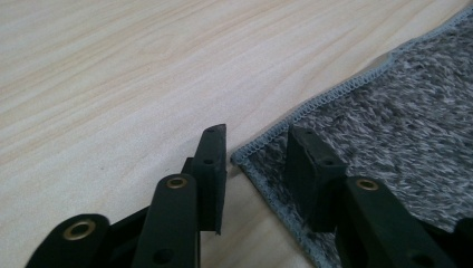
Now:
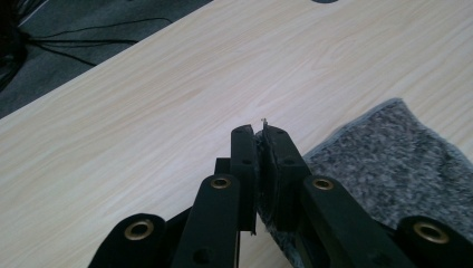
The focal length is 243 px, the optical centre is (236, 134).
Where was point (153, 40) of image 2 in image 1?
out of view
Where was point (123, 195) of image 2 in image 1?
[4, 114]
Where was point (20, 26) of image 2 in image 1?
out of view
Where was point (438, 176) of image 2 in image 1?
out of view
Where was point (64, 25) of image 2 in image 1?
out of view
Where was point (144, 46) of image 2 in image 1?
out of view
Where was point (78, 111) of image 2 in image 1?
out of view
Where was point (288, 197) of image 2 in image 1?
on the gripper
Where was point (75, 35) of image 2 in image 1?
out of view
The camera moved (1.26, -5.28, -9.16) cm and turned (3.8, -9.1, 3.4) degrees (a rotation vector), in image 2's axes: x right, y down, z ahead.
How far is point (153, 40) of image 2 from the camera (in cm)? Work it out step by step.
Match in image 1: out of view, so can't triangulate
Depth by eye ~ 30.7 cm
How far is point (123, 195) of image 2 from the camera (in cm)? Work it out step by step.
Match in image 1: (4, 114)
Lens distortion: small
With the camera's turn undone = (4, 114) rotated by (-3.8, 9.1, -3.4) degrees = (69, 143)
Parallax in x = 69 - 123 = -54 px
Pixels from centre = 69 - 236 = -167 px
Depth = (focal length * move right - pixels from centre * move ahead) / parallax = (243 * 1.26 - (-167) * (-9.16)) / (-54) = (306.18 - 1529.72) / (-54) = -1223.54 / (-54) = 22.7 cm
